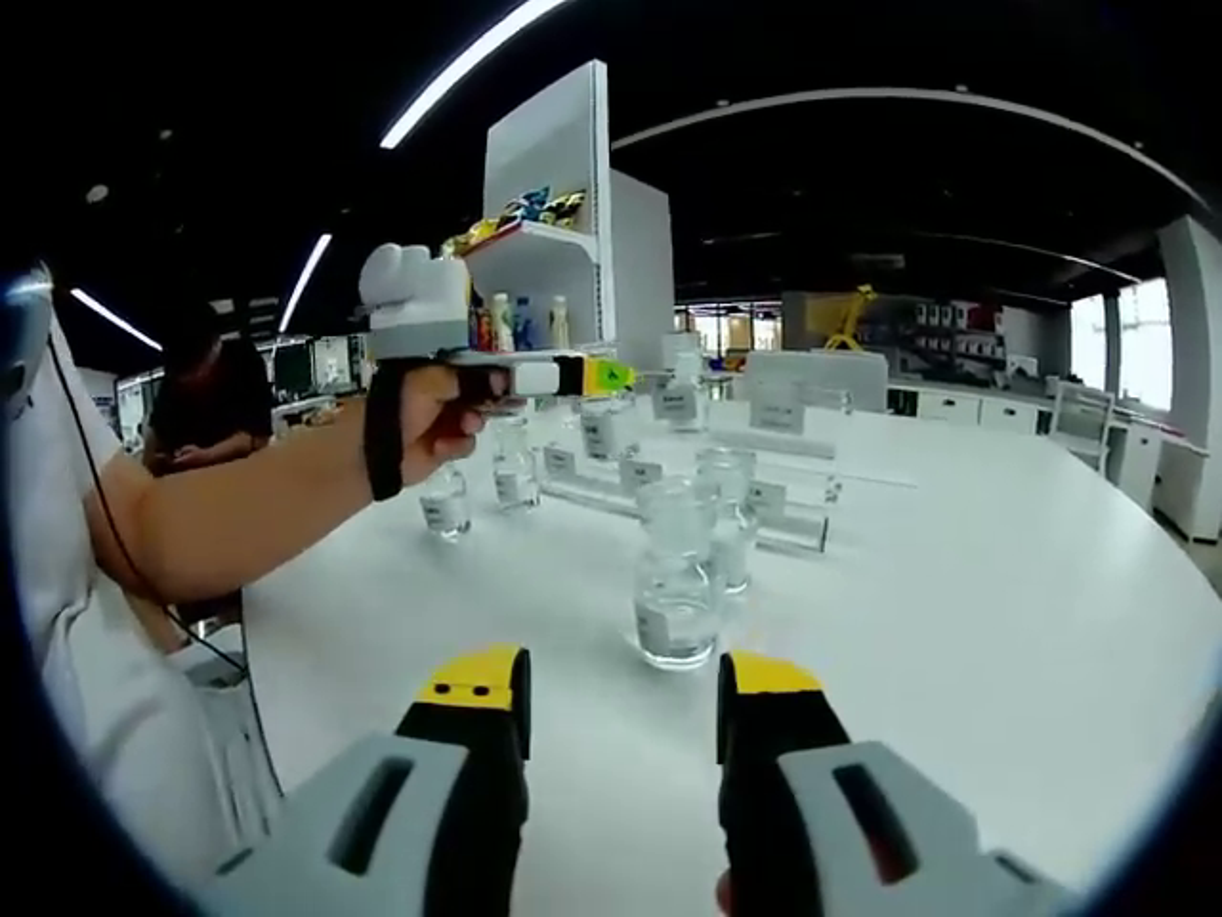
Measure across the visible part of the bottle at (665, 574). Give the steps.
True span ~ 3.6 cm
Endpoints: (636, 574), (713, 574)
Span in the image = 713 - 636 = 77 px
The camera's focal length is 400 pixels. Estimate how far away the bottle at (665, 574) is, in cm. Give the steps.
Distance from the camera = focal length * true span / span in the image = 400 * 3.6 / 77 = 18.7 cm
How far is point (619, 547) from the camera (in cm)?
32.1
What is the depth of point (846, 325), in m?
2.217
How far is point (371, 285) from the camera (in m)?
0.196
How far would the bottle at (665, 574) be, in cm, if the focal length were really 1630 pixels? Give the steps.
Distance from the camera = focal length * true span / span in the image = 1630 * 3.6 / 77 = 76.2 cm
